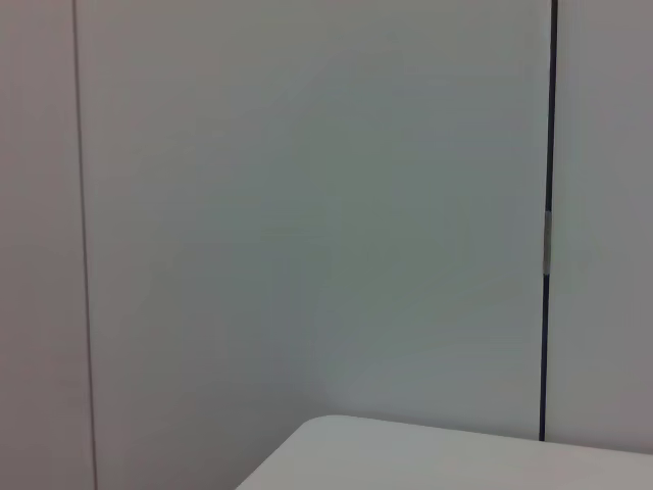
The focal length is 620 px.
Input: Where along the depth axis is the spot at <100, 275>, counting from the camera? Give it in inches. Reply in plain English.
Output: The estimated depth of the spot at <100, 275> from the camera is 22.7 inches.
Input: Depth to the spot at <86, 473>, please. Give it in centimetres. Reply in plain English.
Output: The spot at <86, 473> sits 61.2 centimetres from the camera.
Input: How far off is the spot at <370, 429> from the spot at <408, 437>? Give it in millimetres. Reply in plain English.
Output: distance from the spot at <408, 437> to the spot at <370, 429> is roughly 31 millimetres
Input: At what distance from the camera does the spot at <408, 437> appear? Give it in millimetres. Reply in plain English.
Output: In this image, the depth of the spot at <408, 437> is roughly 460 millimetres.
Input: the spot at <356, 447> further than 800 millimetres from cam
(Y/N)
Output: N
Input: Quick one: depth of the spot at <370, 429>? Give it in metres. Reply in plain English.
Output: The estimated depth of the spot at <370, 429> from the camera is 0.477 metres.
